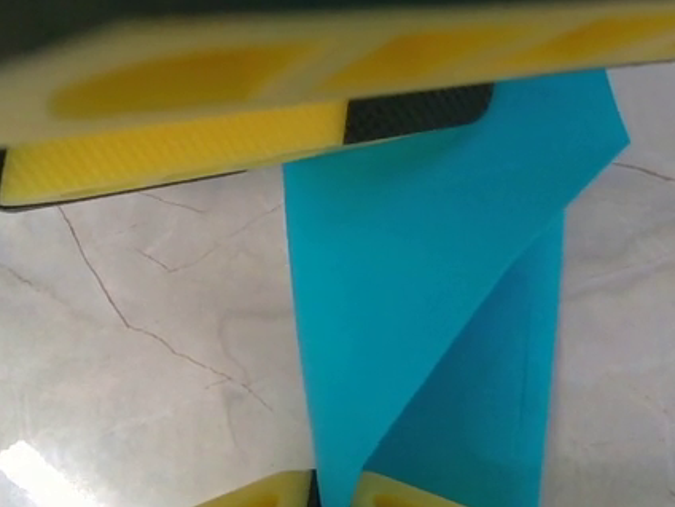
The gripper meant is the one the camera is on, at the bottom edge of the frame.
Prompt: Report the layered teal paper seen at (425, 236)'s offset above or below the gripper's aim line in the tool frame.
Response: Go 1.3 in up.

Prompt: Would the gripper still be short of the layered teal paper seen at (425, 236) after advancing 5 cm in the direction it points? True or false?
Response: false

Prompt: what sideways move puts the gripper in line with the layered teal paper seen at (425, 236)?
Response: Looks like 0.6 in to the right.

